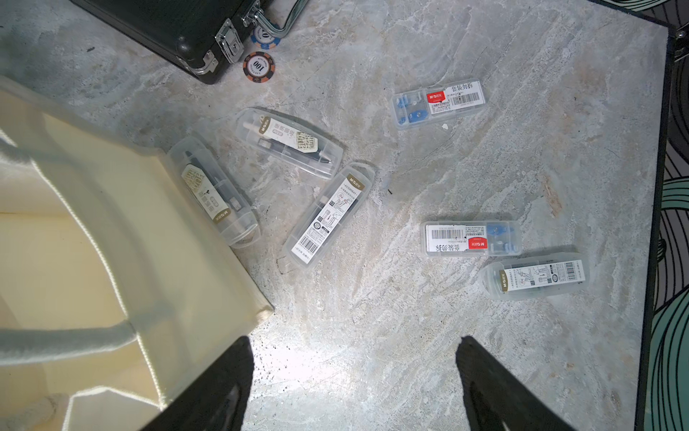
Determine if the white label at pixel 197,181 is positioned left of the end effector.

Yes.

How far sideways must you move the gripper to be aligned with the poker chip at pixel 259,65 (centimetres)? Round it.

12 centimetres left.

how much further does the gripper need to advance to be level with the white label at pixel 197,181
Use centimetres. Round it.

20 centimetres forward.

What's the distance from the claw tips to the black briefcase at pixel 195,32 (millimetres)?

Approximately 323 millimetres.

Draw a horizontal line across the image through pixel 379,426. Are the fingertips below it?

No.

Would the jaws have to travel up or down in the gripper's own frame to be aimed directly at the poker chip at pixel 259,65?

Go up.

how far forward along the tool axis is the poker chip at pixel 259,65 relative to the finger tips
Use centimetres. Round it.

31 centimetres from the fingertips.

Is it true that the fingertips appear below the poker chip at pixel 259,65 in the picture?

Yes.

